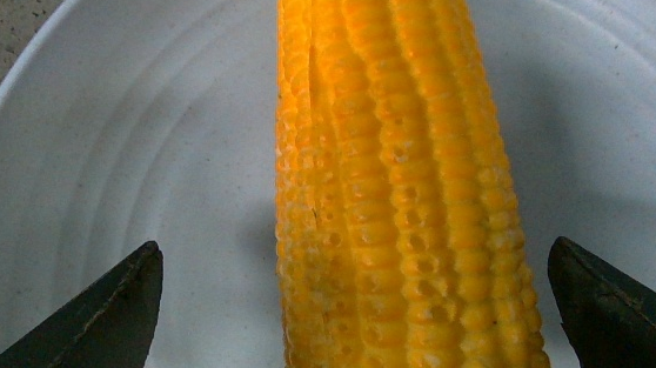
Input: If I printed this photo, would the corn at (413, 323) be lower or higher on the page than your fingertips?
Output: The corn at (413, 323) is lower in the photo.
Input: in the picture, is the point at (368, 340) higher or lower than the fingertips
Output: The point at (368, 340) is lower in the picture.
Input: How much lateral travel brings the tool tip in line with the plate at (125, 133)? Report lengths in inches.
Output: Roughly 2.2 inches left for the plate at (125, 133).
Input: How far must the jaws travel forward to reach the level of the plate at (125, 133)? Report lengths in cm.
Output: 3.0 centimetres in the pointing direction.
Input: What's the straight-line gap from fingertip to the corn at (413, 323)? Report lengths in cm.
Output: That's about 2.7 centimetres.
